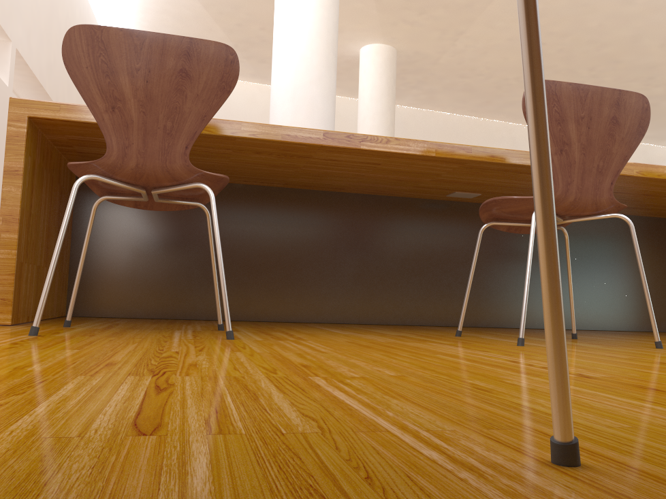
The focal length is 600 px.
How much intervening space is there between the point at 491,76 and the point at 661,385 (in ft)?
24.0

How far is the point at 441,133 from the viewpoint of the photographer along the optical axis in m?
8.79

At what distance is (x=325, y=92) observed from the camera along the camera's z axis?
3.81 metres

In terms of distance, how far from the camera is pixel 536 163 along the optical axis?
1.17 feet

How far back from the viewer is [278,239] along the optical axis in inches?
98.3

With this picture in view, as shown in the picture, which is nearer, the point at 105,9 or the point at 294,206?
the point at 294,206

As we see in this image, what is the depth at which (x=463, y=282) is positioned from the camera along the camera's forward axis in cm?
267

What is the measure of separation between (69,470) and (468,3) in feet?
20.7

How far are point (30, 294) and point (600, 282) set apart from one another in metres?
2.39

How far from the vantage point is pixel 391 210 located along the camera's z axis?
262 cm

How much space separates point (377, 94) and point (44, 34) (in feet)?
11.9

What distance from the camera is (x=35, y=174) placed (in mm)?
1734

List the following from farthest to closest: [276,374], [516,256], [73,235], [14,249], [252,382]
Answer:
[516,256] > [73,235] > [14,249] > [276,374] > [252,382]

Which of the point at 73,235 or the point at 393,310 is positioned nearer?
the point at 73,235

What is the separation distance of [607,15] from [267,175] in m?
5.19

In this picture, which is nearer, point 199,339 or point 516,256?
point 199,339

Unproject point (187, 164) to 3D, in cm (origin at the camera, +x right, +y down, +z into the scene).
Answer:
(-34, -20, 141)

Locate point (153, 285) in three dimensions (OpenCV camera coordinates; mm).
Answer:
(-701, 141, 2367)

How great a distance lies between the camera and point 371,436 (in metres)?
0.43

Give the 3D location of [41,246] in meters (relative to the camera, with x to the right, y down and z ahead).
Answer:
(-0.89, -0.01, 1.85)

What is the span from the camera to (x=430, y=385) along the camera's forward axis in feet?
2.32

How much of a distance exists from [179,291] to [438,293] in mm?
1097

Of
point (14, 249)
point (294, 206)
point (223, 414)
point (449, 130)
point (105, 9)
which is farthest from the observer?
point (449, 130)
